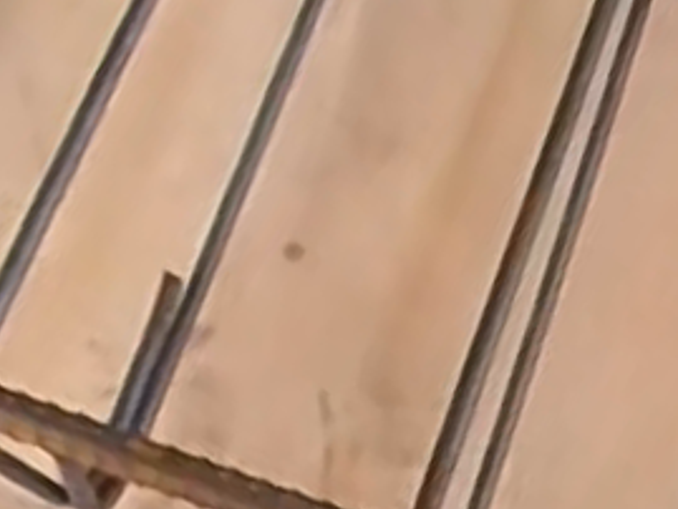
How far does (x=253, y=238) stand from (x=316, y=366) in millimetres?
54

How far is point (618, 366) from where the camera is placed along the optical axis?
0.551 meters

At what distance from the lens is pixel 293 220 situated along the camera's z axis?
0.583 metres

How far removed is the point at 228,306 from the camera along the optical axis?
58.0cm

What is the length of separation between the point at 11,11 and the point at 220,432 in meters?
0.189

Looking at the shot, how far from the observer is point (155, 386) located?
21.03 inches

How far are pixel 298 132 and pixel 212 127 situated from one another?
31 mm

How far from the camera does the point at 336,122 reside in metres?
0.596

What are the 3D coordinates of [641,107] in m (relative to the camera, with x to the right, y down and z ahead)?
(0.109, -0.053, 0.574)

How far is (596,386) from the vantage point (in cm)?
54.9

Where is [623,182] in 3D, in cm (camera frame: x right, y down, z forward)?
(10.1, -2.5, 56.7)

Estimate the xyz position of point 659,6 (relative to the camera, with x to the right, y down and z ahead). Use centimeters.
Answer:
(11.7, -9.1, 58.1)

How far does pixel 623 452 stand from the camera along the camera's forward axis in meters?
0.540

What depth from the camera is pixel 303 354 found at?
22.22 inches

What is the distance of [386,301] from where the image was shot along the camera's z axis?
56.4 cm
